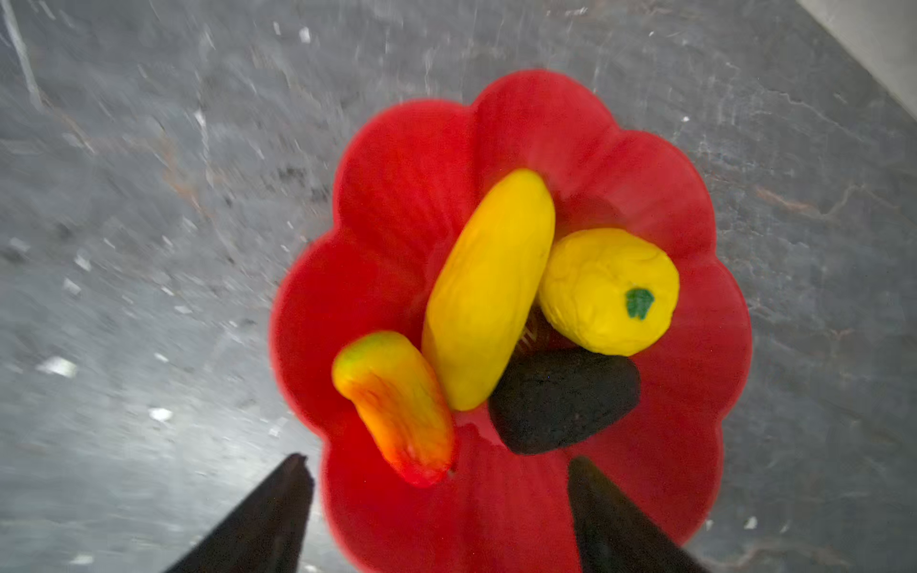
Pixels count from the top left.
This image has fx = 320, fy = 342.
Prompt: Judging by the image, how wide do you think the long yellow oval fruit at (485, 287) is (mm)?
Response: To grasp the long yellow oval fruit at (485, 287), the gripper must open about 45 mm.

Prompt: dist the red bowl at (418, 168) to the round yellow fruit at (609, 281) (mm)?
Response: The direct distance between the red bowl at (418, 168) and the round yellow fruit at (609, 281) works out to 104 mm.

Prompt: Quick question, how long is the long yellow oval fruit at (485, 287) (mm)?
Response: Tip to tip, the long yellow oval fruit at (485, 287) measures about 108 mm.

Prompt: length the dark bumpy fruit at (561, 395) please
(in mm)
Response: Measured along its longest side, the dark bumpy fruit at (561, 395) is about 80 mm.

